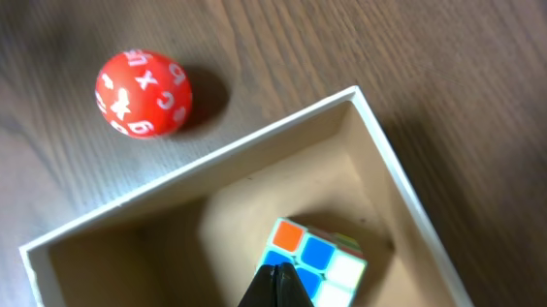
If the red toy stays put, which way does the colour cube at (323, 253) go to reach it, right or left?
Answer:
left
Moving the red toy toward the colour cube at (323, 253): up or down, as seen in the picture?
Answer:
down
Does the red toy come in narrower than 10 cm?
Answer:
yep
